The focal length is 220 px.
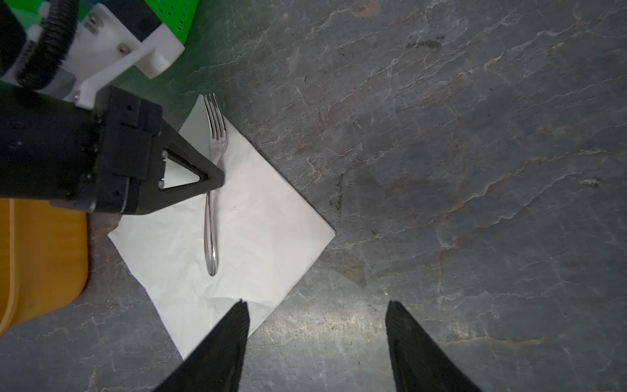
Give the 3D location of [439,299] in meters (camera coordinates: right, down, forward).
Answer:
(0.091, 0.076, 0.163)

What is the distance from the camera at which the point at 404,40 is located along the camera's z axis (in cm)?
18.4

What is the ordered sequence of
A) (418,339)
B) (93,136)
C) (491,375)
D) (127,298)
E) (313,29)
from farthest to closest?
(127,298) > (313,29) > (491,375) > (93,136) > (418,339)

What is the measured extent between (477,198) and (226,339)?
6.93 inches

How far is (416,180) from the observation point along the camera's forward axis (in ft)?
0.57

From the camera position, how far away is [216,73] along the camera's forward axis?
9.43 inches

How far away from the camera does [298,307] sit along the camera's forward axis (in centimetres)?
19.3

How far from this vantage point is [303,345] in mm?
190

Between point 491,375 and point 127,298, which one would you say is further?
point 127,298

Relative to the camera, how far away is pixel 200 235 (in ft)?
0.74

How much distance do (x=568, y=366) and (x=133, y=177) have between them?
28.5cm

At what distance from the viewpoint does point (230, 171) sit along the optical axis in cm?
22.1

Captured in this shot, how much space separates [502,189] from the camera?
0.513ft

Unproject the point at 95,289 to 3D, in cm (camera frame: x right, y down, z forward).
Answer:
(-27.2, 11.6, 27.1)

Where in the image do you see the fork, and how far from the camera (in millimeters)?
[211,220], 223 millimeters

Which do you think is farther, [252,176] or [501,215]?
[252,176]

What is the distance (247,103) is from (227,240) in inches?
5.12

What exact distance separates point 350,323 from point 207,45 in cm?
30.1
